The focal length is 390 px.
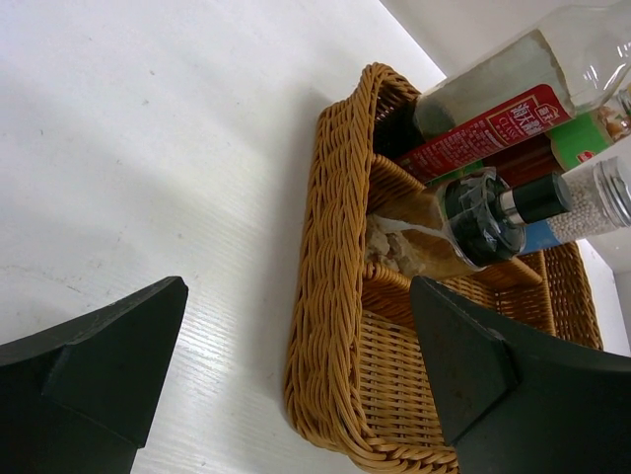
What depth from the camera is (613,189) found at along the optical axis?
0.974ft

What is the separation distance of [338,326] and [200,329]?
7.8 centimetres

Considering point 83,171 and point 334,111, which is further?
point 334,111

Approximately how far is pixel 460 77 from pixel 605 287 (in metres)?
0.702

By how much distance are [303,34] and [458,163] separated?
0.199 meters

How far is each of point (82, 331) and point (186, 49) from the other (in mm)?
240

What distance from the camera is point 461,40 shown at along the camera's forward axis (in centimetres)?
54.8

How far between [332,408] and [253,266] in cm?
10.2

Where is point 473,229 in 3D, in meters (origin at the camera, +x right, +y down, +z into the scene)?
(0.097, -0.008, 0.224)

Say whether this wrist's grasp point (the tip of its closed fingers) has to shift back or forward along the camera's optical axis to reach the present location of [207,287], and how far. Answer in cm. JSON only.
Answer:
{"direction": "forward", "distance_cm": 7.7}

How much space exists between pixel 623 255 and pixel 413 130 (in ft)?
2.609

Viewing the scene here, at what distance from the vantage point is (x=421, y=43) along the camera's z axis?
56.7 centimetres

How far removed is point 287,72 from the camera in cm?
33.2

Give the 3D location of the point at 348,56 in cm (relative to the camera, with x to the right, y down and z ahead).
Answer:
(4.2, -19.5, 40.1)

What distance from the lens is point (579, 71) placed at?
0.719ft

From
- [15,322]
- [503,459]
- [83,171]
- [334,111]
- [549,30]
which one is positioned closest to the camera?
[503,459]

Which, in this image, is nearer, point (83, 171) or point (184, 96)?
point (83, 171)

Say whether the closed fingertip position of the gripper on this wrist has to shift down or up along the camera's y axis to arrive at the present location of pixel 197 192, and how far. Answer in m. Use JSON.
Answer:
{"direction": "up", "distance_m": 0.048}

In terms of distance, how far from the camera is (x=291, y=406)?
0.229 metres

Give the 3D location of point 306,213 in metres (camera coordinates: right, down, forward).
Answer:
(-0.002, -0.022, 0.290)

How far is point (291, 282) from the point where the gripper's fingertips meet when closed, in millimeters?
117

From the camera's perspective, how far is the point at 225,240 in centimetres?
24.3

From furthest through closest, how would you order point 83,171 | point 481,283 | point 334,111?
1. point 481,283
2. point 334,111
3. point 83,171

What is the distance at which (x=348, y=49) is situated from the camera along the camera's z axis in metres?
0.406

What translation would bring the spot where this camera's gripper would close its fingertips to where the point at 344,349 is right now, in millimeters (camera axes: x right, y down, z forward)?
(23, 37, 46)

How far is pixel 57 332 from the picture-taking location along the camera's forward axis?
9.1cm
